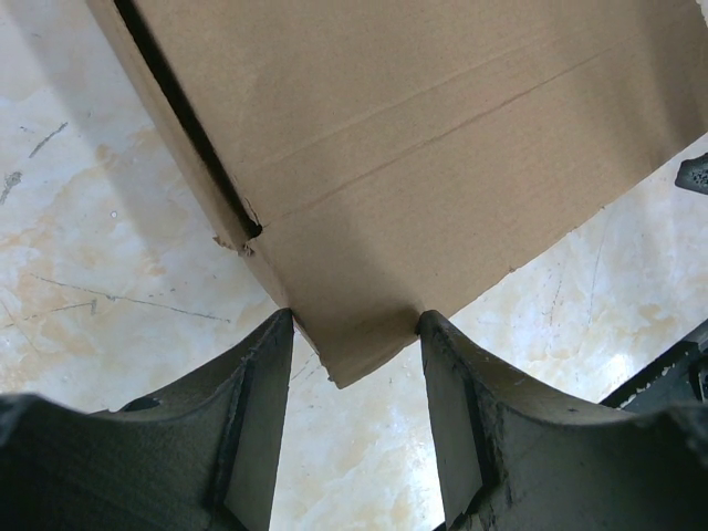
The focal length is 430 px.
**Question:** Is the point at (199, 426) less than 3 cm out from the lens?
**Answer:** no

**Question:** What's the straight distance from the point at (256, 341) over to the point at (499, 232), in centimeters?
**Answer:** About 10 cm, straight-line.

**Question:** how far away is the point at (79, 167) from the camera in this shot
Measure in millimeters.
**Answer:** I'd estimate 175 mm.

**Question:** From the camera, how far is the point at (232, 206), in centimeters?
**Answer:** Around 14 cm.

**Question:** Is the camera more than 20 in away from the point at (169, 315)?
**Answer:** no

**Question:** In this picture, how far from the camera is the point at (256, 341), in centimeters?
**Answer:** 11 cm.

